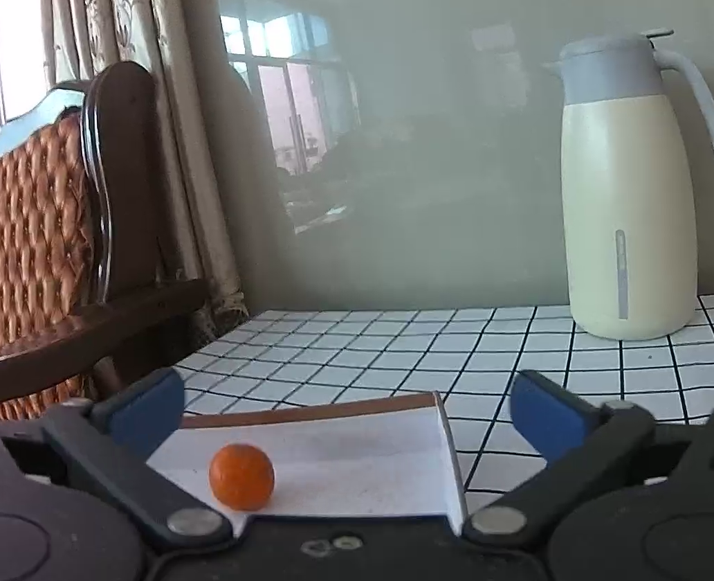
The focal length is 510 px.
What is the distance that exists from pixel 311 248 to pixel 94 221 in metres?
0.310

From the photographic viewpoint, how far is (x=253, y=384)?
1.656 ft

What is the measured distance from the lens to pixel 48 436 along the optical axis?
75mm

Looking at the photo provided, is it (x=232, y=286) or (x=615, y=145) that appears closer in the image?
(x=615, y=145)

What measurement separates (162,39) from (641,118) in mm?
653

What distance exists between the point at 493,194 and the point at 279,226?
313 mm

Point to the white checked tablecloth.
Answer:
[500, 343]

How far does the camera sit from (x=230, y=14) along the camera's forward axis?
0.670 metres

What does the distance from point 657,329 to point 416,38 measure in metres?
0.426

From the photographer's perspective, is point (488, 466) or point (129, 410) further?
point (488, 466)

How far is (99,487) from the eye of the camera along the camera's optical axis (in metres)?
0.065

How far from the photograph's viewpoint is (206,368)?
564 millimetres

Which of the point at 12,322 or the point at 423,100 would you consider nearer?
the point at 423,100

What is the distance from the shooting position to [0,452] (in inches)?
2.52

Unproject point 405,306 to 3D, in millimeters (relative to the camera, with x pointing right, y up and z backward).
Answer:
(64, -21, -682)

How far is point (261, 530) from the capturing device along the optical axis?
0.058 meters

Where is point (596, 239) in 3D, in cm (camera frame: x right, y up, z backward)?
(21.2, 4.2, -42.0)

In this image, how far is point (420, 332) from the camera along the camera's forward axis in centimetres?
56.2

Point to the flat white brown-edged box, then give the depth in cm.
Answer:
(362, 413), 33.6 cm
